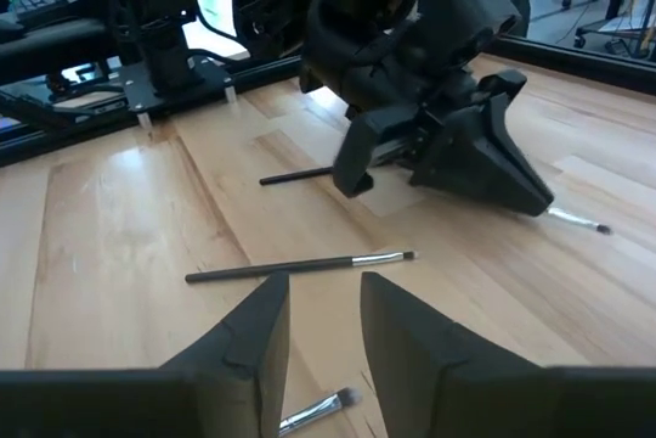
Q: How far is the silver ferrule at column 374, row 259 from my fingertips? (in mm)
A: Looks like 138 millimeters.
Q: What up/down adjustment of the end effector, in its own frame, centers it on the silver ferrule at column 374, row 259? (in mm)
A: It's 51 millimeters down.
